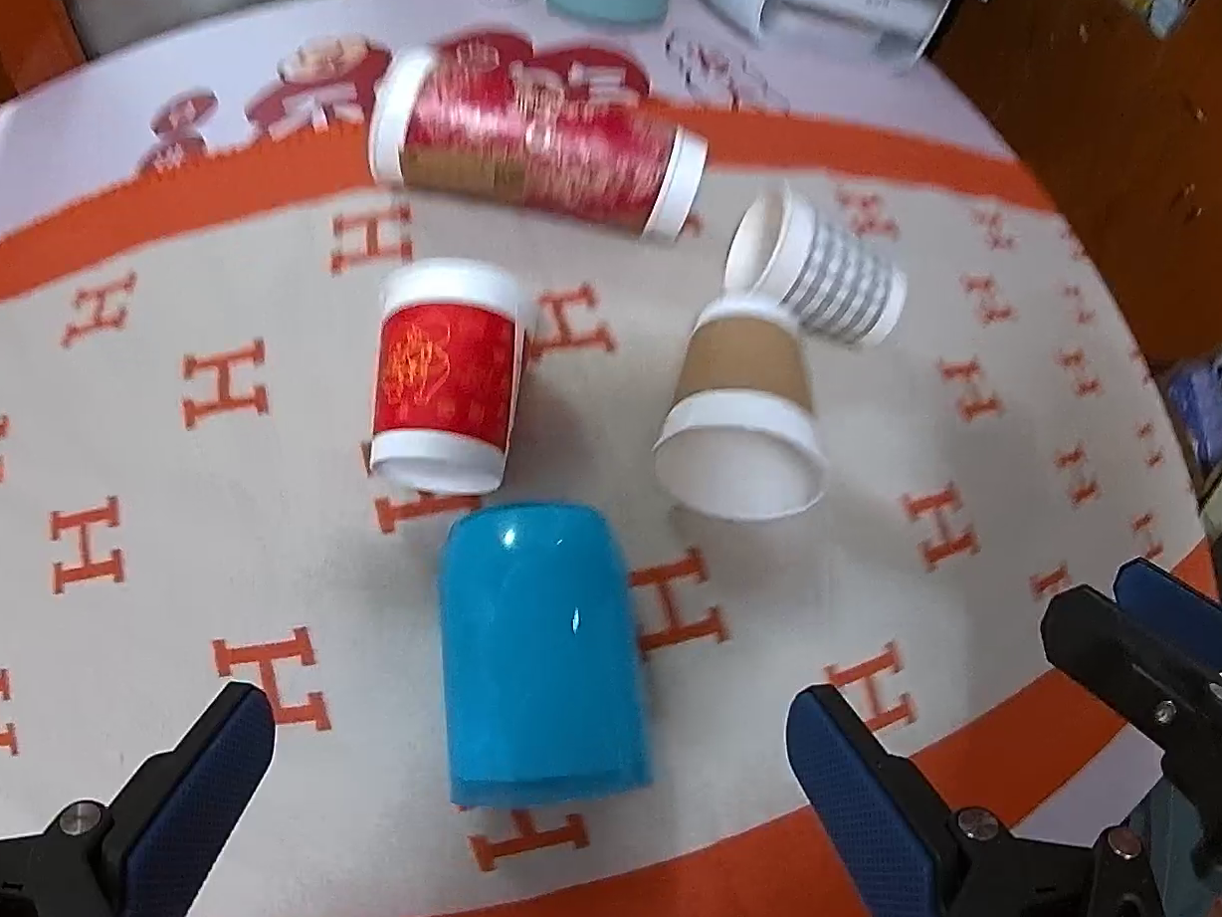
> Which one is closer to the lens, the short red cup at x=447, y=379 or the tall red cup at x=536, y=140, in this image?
The nearer one is the short red cup.
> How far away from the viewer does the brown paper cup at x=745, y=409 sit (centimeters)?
22.4 cm, roughly.
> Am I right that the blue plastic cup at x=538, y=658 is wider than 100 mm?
No
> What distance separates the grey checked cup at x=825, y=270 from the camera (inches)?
Around 10.5 in.
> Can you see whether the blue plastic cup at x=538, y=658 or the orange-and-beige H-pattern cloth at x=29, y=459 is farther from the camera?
Looks like the orange-and-beige H-pattern cloth.
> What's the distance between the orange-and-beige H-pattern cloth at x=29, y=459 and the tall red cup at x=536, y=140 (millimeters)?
328 mm
